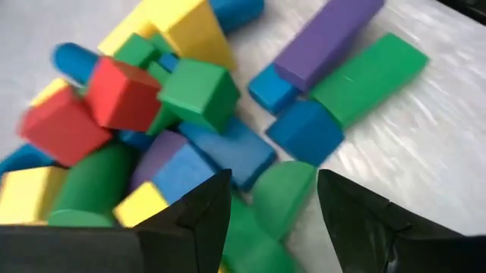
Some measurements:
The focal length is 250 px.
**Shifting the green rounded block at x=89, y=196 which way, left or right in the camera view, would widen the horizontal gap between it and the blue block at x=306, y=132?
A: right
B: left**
B

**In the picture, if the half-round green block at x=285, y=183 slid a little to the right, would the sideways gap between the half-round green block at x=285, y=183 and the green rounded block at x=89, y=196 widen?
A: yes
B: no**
A

